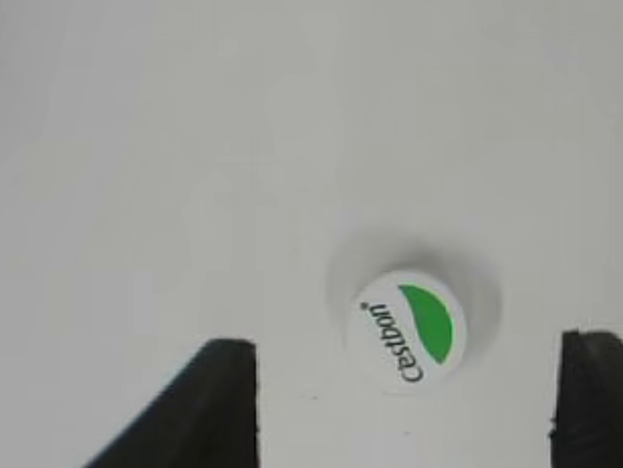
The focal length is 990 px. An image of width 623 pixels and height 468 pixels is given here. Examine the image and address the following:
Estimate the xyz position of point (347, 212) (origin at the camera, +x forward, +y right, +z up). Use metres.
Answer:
(0.241, 0.009, 0.005)

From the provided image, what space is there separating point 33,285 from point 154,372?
1.42 inches

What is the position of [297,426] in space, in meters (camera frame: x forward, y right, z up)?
(0.243, -0.003, -0.046)

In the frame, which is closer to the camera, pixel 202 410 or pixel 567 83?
pixel 202 410

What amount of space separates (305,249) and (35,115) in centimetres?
7.3

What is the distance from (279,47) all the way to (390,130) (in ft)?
0.111

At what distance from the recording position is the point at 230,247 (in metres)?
0.245

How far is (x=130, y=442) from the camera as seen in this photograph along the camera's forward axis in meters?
0.094

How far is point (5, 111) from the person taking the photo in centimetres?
25.1

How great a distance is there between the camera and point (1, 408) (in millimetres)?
252

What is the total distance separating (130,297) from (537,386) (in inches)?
3.98

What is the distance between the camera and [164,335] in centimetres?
24.7

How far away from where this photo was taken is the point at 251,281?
24.4 cm

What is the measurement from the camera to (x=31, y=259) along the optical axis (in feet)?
0.822

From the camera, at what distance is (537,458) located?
23.6 centimetres

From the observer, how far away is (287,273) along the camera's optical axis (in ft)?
0.797

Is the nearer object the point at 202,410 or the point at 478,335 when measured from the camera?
the point at 202,410

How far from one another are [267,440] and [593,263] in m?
0.090

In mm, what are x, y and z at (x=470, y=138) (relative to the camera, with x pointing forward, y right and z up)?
(238, 39, 23)

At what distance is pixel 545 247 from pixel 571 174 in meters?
0.019
